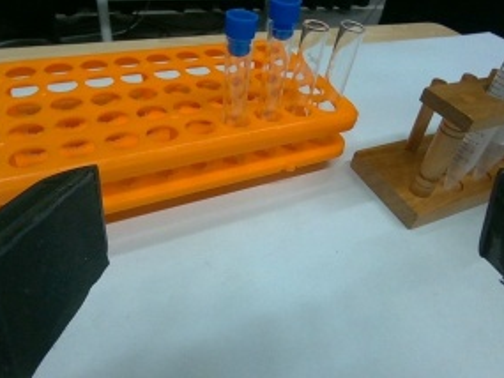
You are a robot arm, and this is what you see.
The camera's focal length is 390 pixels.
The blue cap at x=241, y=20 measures 1.5 centimeters across.
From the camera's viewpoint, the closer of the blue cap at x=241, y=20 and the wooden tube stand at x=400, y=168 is the blue cap.
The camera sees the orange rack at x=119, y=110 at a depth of 22.9 centimeters.
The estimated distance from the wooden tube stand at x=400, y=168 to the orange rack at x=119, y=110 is 19.2 centimeters.
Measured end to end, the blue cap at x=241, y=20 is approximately 2.3 centimeters.
